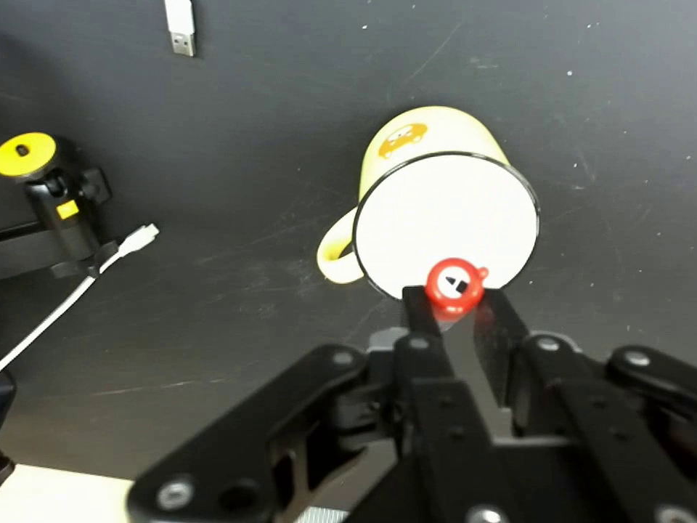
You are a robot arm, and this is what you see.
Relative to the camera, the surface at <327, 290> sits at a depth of 40 centimetres.
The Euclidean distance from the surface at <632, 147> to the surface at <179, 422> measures 43 centimetres.
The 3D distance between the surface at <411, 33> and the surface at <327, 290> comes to 19 centimetres.
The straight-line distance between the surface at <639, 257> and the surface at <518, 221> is 17 centimetres.
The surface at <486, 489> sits 7 centimetres from the camera.
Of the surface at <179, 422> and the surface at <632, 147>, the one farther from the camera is the surface at <179, 422>.
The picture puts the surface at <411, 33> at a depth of 30 centimetres.
